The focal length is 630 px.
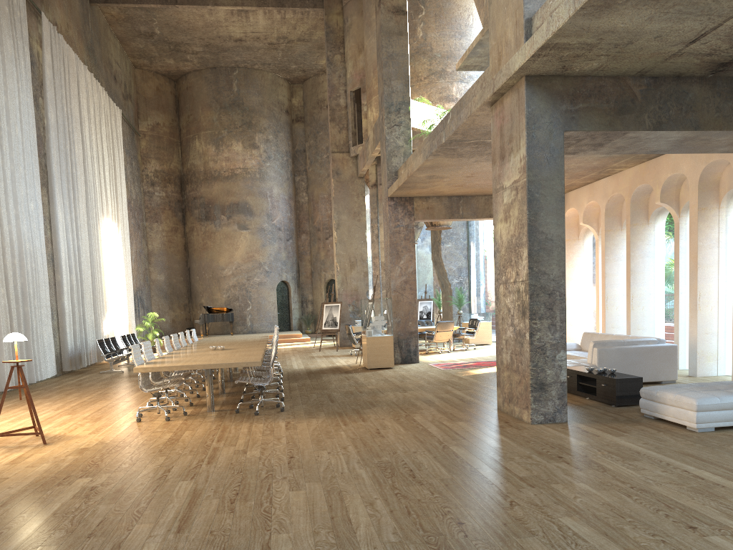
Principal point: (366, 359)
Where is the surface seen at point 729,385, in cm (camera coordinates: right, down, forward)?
(406, 29, 704)

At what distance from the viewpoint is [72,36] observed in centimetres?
1784

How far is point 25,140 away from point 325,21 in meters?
11.3

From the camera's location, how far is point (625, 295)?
1342 cm

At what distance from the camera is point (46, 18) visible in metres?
15.3

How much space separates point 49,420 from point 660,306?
32.1m

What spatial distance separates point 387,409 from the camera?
8617 mm

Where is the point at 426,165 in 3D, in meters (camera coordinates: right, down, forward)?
(1.06, -3.46, 11.16)

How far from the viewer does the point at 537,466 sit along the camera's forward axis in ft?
17.7

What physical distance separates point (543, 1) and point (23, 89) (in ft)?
38.3

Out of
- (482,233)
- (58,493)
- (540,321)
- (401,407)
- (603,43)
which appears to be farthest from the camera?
(482,233)

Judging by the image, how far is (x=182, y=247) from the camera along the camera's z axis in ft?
92.5

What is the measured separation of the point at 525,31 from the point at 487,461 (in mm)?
4658

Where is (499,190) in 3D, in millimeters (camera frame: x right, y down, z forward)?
(1644, -2104, 7789)

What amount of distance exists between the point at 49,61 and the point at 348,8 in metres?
9.63

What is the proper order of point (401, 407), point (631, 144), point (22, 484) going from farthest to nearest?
point (401, 407), point (631, 144), point (22, 484)

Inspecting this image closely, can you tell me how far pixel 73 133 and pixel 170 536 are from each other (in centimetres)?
1611

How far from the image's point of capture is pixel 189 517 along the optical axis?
445 centimetres

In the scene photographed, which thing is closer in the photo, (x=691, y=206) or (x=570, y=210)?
(x=691, y=206)

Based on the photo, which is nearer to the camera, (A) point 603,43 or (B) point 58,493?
(B) point 58,493

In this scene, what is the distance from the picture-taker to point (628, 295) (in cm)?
1245

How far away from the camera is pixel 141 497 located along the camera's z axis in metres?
4.98

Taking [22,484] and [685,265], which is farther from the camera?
[685,265]
